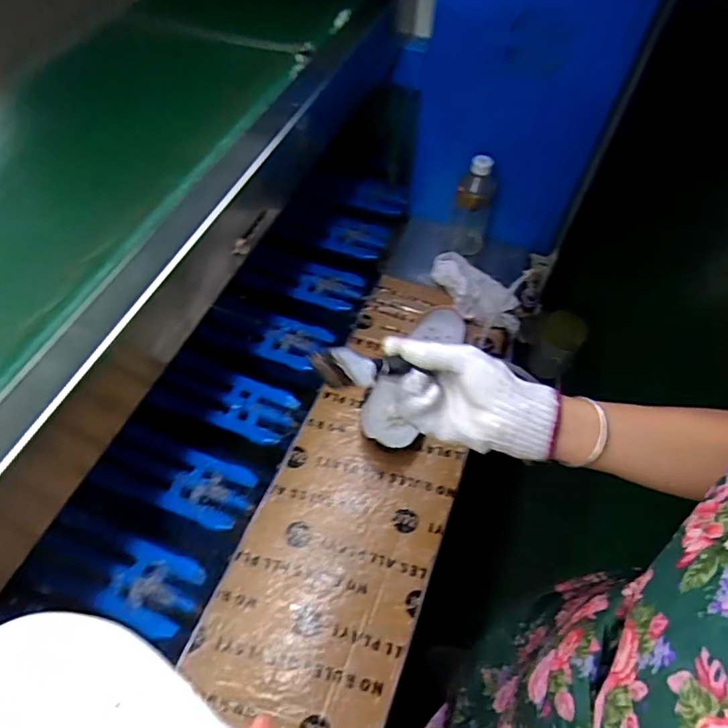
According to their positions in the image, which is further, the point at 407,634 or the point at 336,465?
the point at 336,465

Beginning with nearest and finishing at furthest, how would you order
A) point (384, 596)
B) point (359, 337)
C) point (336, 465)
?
point (384, 596) < point (336, 465) < point (359, 337)

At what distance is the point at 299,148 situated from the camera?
33.51 inches

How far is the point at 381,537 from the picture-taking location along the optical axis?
2.191ft

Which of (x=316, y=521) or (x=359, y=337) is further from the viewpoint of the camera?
(x=359, y=337)

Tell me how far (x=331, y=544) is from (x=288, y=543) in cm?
5.3

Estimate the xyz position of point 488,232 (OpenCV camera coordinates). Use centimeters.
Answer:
(20.8, -21.9, 88.4)

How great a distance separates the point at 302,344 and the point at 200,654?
0.447 m

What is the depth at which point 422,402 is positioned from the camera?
462 mm

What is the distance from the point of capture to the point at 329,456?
0.725m

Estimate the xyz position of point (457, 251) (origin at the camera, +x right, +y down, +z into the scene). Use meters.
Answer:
(0.159, -0.191, 0.897)

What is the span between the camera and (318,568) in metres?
0.646

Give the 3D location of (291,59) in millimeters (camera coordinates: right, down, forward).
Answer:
(-75, -316, 548)

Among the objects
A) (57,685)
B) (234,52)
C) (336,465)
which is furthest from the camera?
(336,465)

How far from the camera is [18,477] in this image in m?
0.651

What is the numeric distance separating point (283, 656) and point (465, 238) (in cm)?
67.0

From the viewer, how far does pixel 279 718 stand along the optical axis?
55.4 cm

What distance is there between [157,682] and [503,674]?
0.490 metres

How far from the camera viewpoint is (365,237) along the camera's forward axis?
3.103 ft

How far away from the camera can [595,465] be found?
44.0 cm

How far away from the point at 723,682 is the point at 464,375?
271 millimetres

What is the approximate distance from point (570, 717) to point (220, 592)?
0.406 m

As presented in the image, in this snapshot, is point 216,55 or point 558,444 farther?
point 216,55
